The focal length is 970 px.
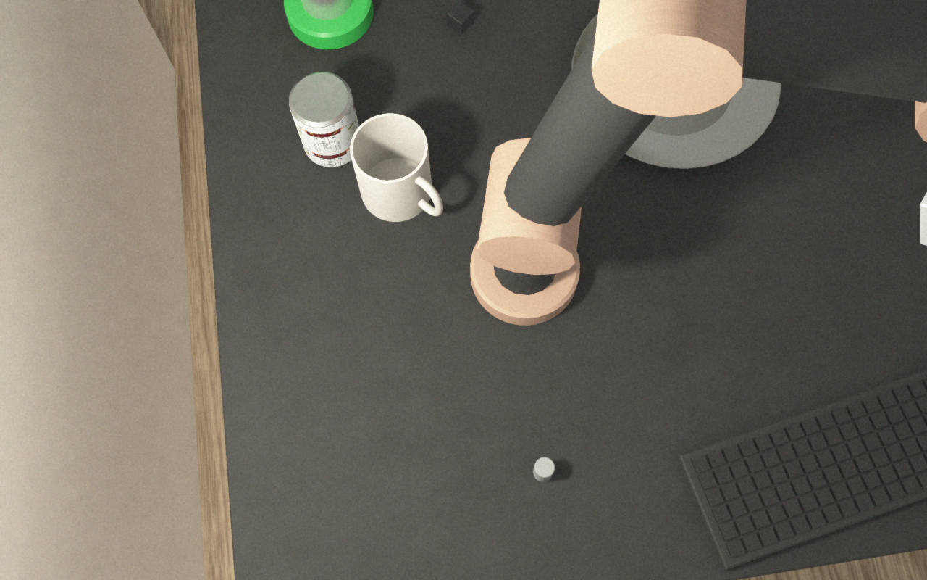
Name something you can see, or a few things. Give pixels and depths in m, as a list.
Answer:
- cylinder [543,469]: 1.058 m
- can [324,117]: 1.122 m

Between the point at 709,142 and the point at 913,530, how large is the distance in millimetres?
508

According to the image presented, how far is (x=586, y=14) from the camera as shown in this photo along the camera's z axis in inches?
50.95

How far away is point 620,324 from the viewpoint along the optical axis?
114.8 centimetres

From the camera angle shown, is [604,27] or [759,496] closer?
[604,27]

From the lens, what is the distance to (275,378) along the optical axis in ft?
3.712

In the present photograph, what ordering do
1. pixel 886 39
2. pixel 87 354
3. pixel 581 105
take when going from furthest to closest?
pixel 87 354 > pixel 581 105 > pixel 886 39

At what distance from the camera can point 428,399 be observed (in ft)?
3.677

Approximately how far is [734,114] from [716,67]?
2.106 feet

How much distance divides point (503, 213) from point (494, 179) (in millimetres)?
48

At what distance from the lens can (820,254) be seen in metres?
1.174

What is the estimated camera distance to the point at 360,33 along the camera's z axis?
1.275 m

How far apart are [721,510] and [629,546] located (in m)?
0.108

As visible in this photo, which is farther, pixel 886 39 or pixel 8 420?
pixel 8 420

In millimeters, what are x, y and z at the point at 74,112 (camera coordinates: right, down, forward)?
(-613, -279, 1528)

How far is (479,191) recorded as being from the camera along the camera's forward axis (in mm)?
1209

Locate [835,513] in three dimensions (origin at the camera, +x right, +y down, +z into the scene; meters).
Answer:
(0.404, 0.243, 1.054)

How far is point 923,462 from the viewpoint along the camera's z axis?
1071 mm
